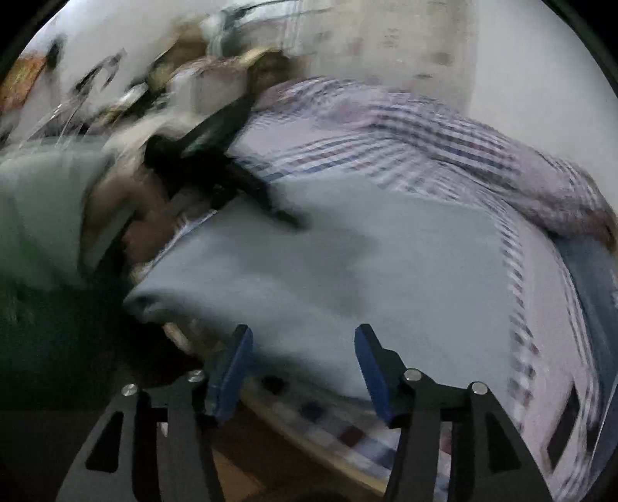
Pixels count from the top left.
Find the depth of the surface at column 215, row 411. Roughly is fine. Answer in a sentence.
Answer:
The surface at column 215, row 411 sits about 6 centimeters away.
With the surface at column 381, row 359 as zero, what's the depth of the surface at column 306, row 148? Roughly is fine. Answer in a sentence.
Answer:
It's 61 centimeters deeper.
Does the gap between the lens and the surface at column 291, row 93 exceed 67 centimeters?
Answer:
Yep
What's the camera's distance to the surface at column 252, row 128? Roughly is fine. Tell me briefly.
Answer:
Around 83 centimeters.
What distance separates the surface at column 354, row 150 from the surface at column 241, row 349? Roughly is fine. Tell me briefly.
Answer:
81 centimeters
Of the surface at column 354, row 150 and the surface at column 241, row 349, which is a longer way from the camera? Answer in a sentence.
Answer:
My answer is the surface at column 354, row 150.
